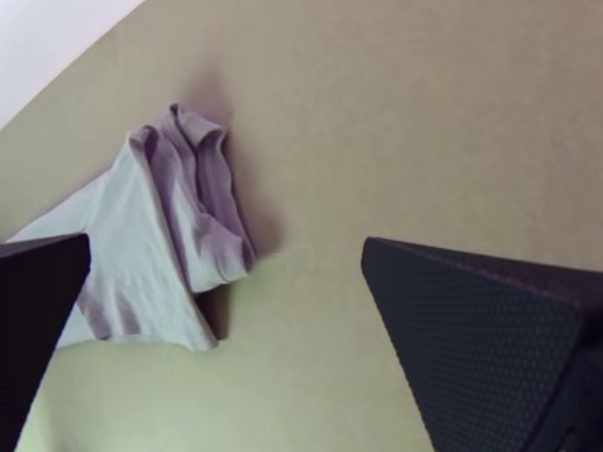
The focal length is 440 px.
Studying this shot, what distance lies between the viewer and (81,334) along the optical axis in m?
0.477

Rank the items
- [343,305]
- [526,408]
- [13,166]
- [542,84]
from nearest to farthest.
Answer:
[526,408] → [542,84] → [343,305] → [13,166]

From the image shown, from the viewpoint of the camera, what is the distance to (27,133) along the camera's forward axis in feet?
1.814

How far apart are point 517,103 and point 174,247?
278 mm

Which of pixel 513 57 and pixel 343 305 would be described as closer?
pixel 513 57

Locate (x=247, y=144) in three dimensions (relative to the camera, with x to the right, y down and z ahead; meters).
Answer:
(-0.042, -0.063, 0.333)

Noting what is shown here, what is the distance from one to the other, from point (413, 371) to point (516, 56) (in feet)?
0.701

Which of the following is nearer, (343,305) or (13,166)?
(343,305)

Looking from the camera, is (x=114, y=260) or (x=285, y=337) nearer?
(x=285, y=337)

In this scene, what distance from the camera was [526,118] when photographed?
22.8 cm

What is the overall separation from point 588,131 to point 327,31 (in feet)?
0.633

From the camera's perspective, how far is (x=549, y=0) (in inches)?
8.21

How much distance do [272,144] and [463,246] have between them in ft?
0.515

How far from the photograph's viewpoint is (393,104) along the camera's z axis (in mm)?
271

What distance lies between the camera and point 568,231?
22.0cm

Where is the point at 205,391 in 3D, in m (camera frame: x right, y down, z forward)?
(-0.080, 0.154, 0.371)

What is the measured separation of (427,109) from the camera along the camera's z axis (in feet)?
0.852

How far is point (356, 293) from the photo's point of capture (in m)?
0.293

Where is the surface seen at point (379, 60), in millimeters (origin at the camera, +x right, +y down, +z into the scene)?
(55, -108, 273)

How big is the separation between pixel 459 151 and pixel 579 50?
0.100 meters

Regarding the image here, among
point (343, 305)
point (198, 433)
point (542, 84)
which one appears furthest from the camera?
point (198, 433)

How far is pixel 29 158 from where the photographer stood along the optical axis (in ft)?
1.792

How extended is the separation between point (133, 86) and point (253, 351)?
28.7cm
